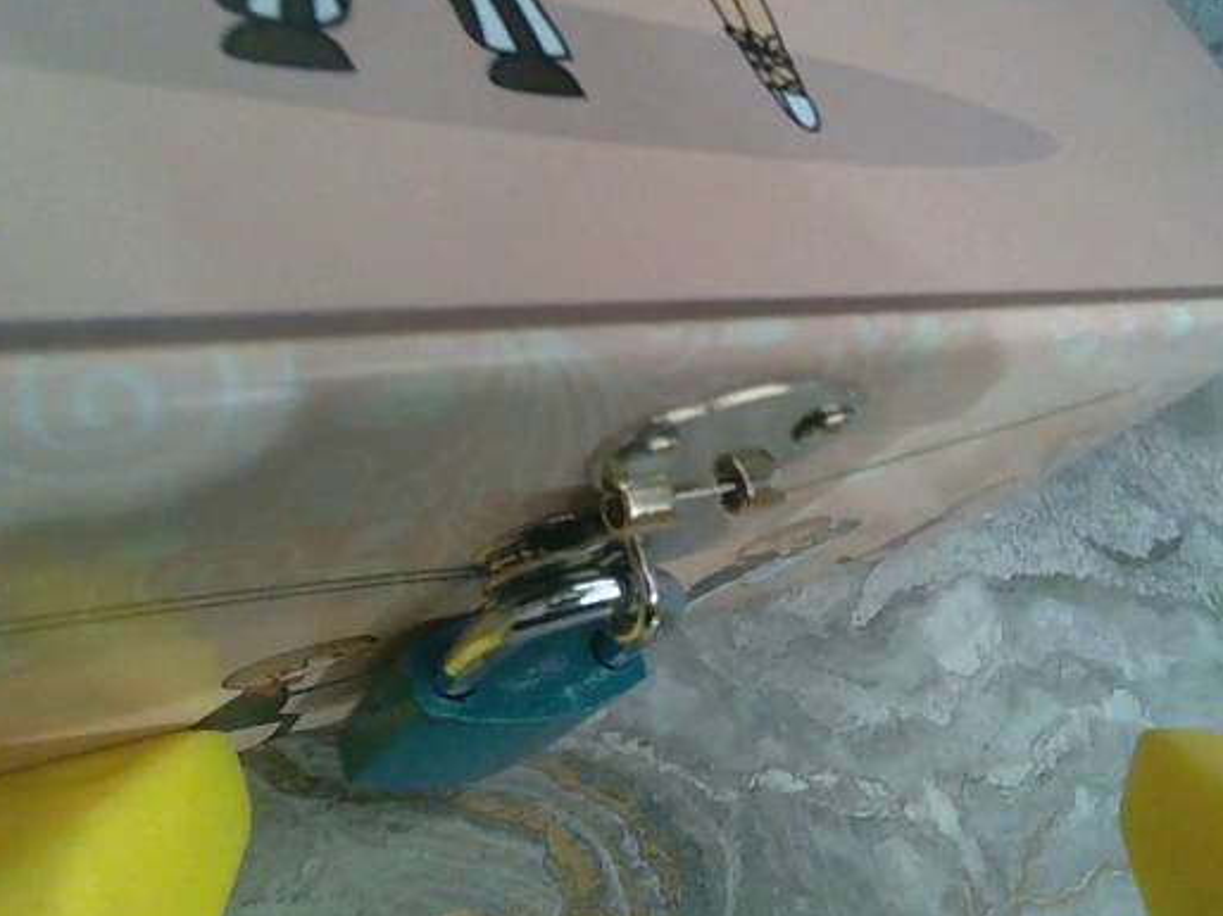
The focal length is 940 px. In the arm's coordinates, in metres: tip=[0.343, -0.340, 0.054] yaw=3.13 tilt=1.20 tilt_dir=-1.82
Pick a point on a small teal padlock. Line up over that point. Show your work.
Small teal padlock: at (510, 674)
Going straight down, the gripper lands at: (518, 858)
Error right in the picture ~ -0.018 m
Error up in the picture ~ 0.006 m
Picture right, in the arm's axes = (cos(yaw), sin(yaw)) = (cos(3.13), sin(3.13)) = (-1.000, 0.012)
Picture up, in the arm's axes = (-sin(yaw), cos(yaw)) = (-0.012, -1.000)
Move = error right * picture right + error up * picture up = -0.018 * (-1.000, 0.012) + 0.006 * (-0.012, -1.000) = (0.018, -0.006) m
New position = tip + move = (0.343, -0.340) + (0.018, -0.006) = (0.361, -0.346) m
Distance to move = sqrt(0.018**2 + (-0.006)**2) = 0.019 m
Already lined up (within 0.02 m)? 0.019 < 0.02, so yes
